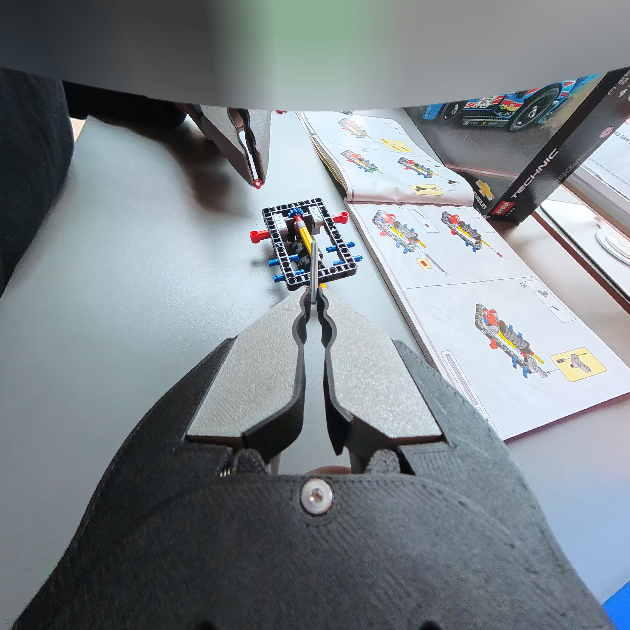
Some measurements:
How far back from the lens is the grey axle @ (313, 272) in meters?
0.155 meters

Which is nearest the camera out of the spot at pixel (218, 406) and the spot at pixel (38, 577)?
the spot at pixel (218, 406)

how far away is the spot at pixel (74, 452) from the camera in this shot
Measure in meters.
0.132 meters

I want to know how far the spot at pixel (33, 119) is from the camera. Measure in meters.
0.184 meters

Next, the distance between the spot at pixel (218, 406) and the grey axle @ (313, 272). Measure in meters.
0.100 meters

What's the depth of the spot at pixel (307, 229) in this frame in meters?
0.240 meters

Find which of the spot at pixel (1, 296) and the spot at pixel (597, 422) lies farther from the camera.
the spot at pixel (597, 422)

